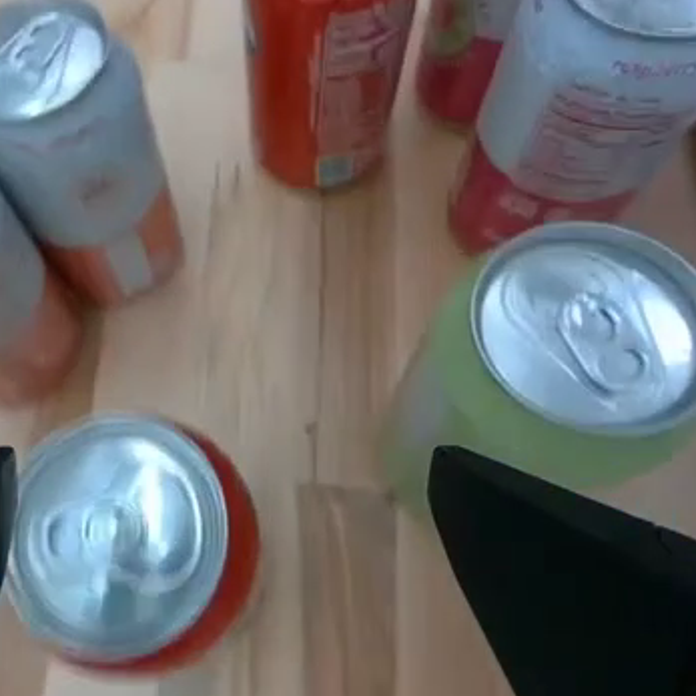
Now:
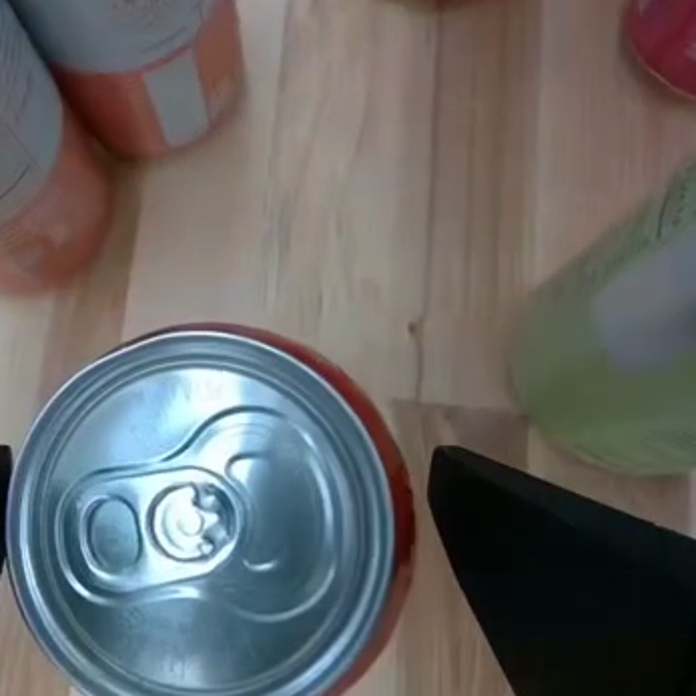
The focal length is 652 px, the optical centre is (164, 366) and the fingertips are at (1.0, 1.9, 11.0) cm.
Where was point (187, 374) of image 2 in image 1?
[111, 444]
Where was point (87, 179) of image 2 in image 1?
[63, 321]
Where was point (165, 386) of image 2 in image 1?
[98, 452]
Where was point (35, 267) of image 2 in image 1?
[21, 386]
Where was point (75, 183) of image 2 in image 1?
[54, 324]
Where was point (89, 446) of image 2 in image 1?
[50, 486]
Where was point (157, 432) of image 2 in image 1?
[91, 479]
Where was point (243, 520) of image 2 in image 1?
[140, 532]
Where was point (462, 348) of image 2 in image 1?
[345, 443]
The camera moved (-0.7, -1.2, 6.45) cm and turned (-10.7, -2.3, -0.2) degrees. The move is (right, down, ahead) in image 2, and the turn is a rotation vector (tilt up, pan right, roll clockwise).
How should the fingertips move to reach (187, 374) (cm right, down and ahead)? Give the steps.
Match in image 1: (111, 444)
Lens distortion: small
Corrected for the turn = (111, 444) rotated by (10.7, 2.3, 0.2) degrees = (137, 322)
Parallax in y = 322 − 374 = -52 px
Pixels from centre = 322 − 366 = -44 px
Depth = (focal length × move down − pixels from centre × move ahead) / parallax = (652 × (-1.2) − (-44) × 6.45) / (-52) = (-782.4 − (-283.8)) / (-52) = -498.6 / (-52) = 9.6 cm
Right of the camera = (x − centre x) × depth / focal length = (187 − 164) × 9.6 / 652 = 0.3 cm
Down from the camera = (y − centre y) × depth / focal length = (374 − 366) × 9.6 / 652 = 0.1 cm
From the fingertips = (right, down, depth) − fingertips = (0.3, 0.1, 9.6) − (1.0, 1.9, 11.0) = (-0.7, -1.8, -1.4) cm
Would the fingertips close on that exact spot? no
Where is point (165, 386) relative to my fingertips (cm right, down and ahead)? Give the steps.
Match in image 1: (98, 452)
Lens distortion: small
Corrected for the turn = (98, 452) rotated by (10.7, 2.3, 0.2) degrees = (125, 329)
Parallax in y = 329 − 386 = -57 px
Pixels from centre = 329 − 366 = -37 px
Depth = (focal length × move down − pixels from centre × move ahead) / parallax = (652 × (-1.2) − (-37) × 6.45) / (-57) = (-782.4 − (-238.65)) / (-57) = -543.75 / (-57) = 9.5 cm
Right of the camera = (x − centre x) × depth / focal length = (165 − 164) × 9.5 / 652 = 0.0 cm
Down from the camera = (y − centre y) × depth / focal length = (386 − 366) × 9.5 / 652 = 0.3 cm
From the fingertips = (right, down, depth) − fingertips = (0.0, 0.3, 9.5) − (1.0, 1.9, 11.0) = (-1.0, -1.6, -1.5) cm
Would the fingertips close on that exact spot? no
